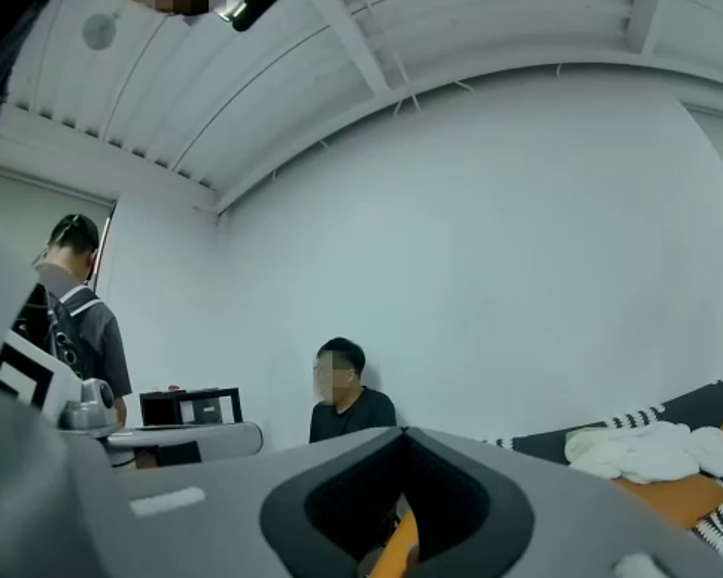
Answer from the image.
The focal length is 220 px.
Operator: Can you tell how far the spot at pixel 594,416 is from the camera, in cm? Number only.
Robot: 51
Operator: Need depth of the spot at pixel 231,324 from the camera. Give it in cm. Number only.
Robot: 172
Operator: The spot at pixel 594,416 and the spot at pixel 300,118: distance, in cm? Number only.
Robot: 245
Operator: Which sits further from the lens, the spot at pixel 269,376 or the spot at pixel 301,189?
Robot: spot at pixel 301,189
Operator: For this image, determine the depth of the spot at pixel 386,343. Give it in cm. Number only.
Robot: 103
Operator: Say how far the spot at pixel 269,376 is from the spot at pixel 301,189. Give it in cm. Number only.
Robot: 129
